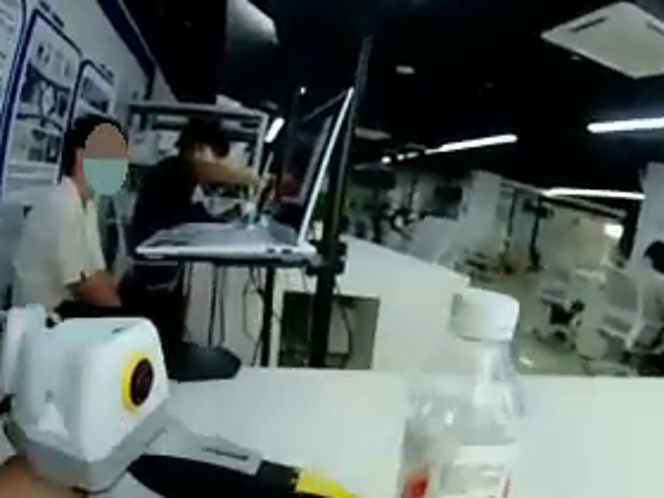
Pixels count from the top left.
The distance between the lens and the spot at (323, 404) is 54cm.
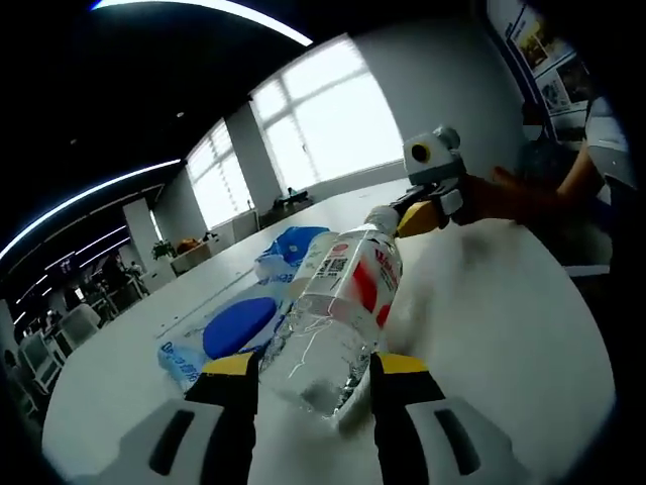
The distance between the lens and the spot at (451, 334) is 13cm.
